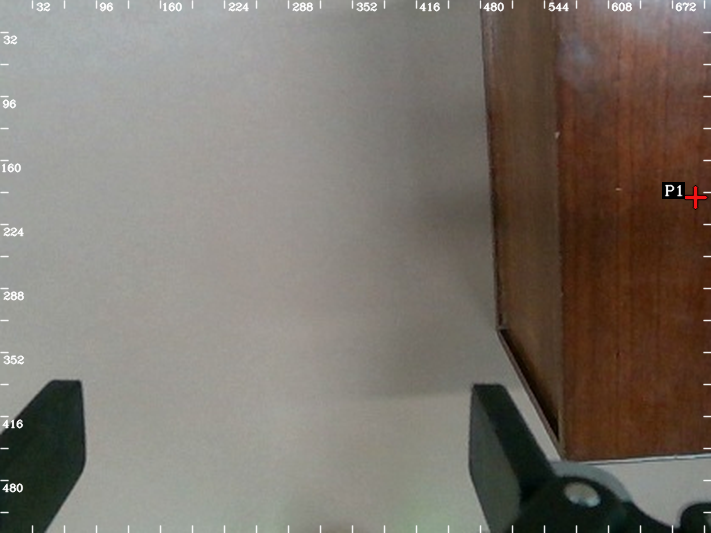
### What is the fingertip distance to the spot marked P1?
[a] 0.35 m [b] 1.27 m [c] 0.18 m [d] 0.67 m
a

